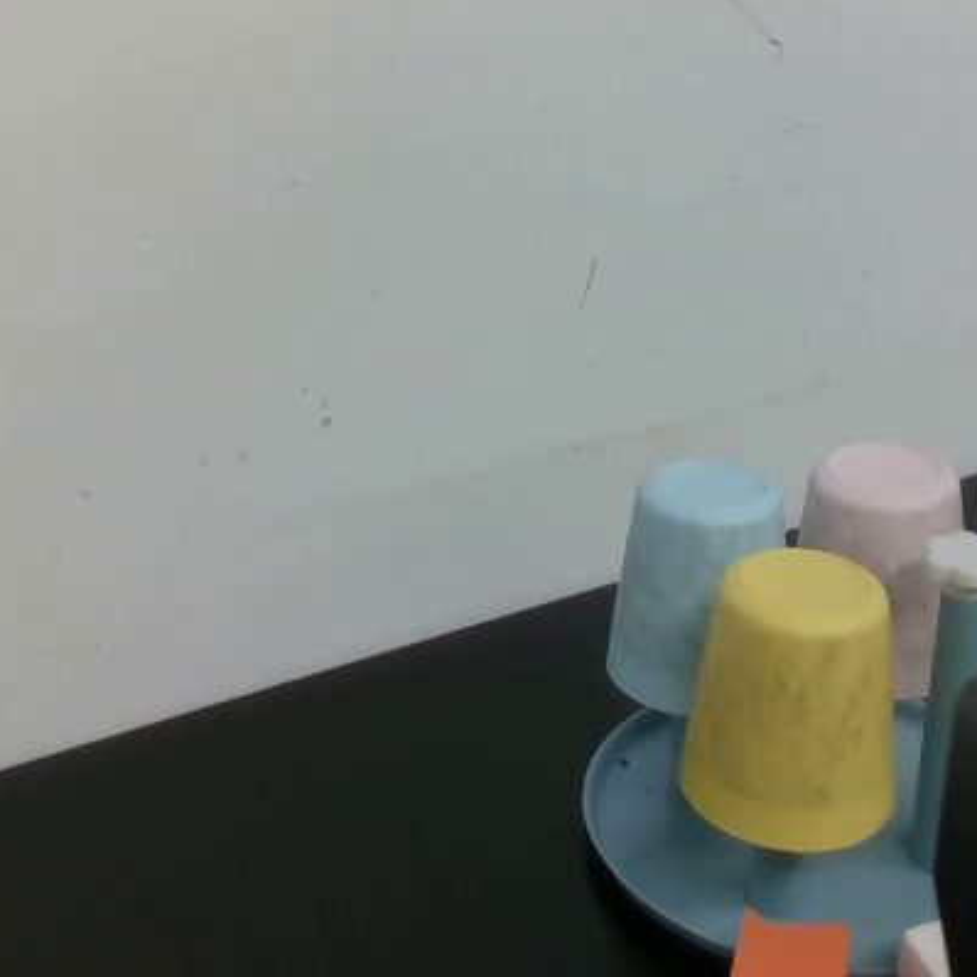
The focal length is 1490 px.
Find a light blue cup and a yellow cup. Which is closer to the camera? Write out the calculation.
Light blue cup: at (703, 516), depth ≈ 56.3 cm
Yellow cup: at (786, 762), depth ≈ 45.5 cm
Compare the depths: 45.5 < 56.3
Closer to the camera: yellow cup
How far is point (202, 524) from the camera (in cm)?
67.5
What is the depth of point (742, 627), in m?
0.458
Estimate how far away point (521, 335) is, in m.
0.728
